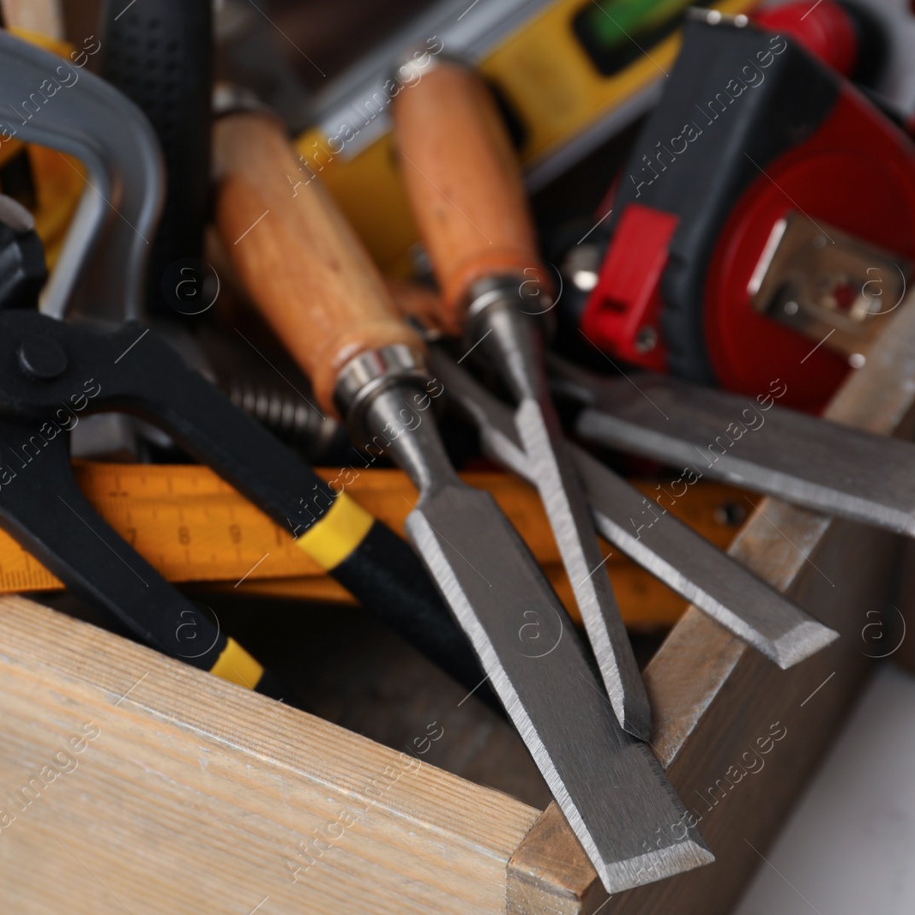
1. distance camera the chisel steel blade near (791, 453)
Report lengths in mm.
The depth is 423 millimetres.
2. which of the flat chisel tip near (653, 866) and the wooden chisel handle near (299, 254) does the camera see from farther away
It's the wooden chisel handle.
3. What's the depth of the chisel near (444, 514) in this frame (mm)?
It's about 407 millimetres away.
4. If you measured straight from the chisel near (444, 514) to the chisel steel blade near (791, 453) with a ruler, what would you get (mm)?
Around 83 millimetres, point to point.
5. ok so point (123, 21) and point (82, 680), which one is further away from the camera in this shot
Point (123, 21).
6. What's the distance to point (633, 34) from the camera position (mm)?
Roughly 564 millimetres from the viewpoint.
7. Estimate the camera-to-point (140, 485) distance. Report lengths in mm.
Point (140, 485) sits about 421 millimetres away.
